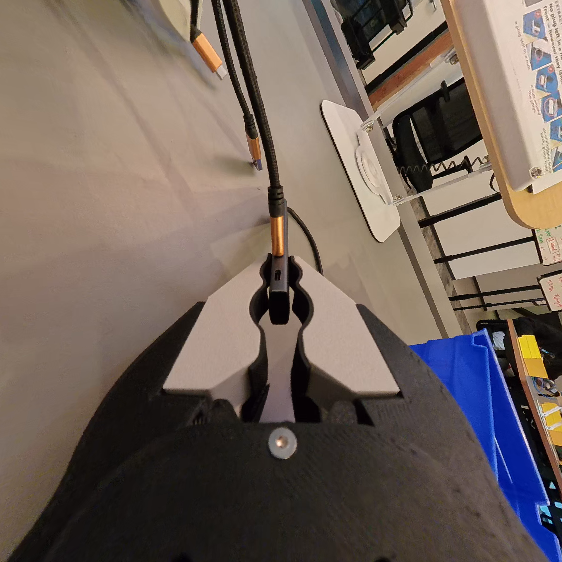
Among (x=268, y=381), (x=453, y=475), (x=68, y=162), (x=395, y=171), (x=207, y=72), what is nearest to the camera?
(x=453, y=475)

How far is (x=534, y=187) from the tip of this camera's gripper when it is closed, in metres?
0.339

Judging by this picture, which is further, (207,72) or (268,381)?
(207,72)

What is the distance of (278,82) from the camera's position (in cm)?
26.9

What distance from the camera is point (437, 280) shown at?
23.17 inches

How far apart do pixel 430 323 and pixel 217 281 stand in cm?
46.1

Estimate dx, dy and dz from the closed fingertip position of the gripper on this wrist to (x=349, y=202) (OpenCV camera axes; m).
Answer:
(0.096, -0.095, 0.177)

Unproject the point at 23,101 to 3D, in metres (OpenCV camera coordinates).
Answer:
(-0.115, -0.080, 0.106)

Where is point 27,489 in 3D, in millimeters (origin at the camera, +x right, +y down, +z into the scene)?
(-88, 72, 82)

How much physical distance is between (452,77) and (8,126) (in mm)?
4192

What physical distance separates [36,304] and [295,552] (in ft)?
0.392

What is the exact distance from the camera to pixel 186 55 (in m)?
0.180

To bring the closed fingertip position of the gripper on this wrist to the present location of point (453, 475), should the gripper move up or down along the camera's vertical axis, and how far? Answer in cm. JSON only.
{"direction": "down", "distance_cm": 5.5}

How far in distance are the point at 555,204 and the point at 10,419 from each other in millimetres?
498

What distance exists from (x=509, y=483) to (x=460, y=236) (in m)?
4.618

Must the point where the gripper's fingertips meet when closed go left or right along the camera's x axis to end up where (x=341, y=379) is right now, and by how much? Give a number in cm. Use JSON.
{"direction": "right", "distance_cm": 1.7}

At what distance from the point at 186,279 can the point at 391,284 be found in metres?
0.323

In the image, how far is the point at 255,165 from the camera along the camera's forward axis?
0.663 feet

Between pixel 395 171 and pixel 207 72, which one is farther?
pixel 395 171

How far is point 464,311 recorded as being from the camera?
458.6 cm

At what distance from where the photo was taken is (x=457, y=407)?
60 mm

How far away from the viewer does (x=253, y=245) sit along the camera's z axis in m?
0.184

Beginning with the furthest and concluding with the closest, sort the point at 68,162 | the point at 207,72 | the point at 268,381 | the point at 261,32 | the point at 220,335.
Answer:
the point at 261,32 > the point at 207,72 > the point at 268,381 > the point at 68,162 > the point at 220,335

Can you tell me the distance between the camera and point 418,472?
0.150 ft

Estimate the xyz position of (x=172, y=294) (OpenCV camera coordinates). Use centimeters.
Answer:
(-6.1, 0.7, 13.2)

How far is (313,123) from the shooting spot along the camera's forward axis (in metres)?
0.308
